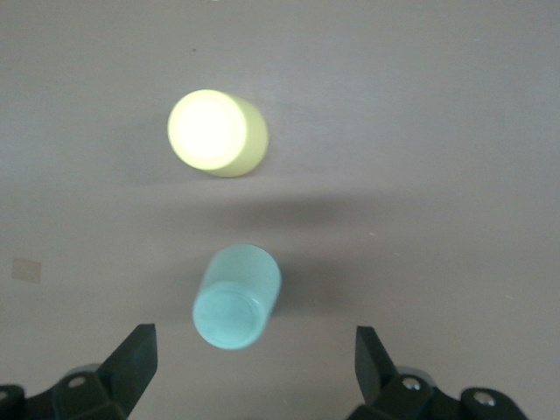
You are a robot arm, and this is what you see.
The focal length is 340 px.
**Is a finger opening of 4 cm too small for the mint cup at pixel (237, 297)? Yes or no?**
yes

**As the frame is displayed, does the yellow cup at pixel (213, 132) sit down or up from the mint cup at pixel (237, 297)?**
up

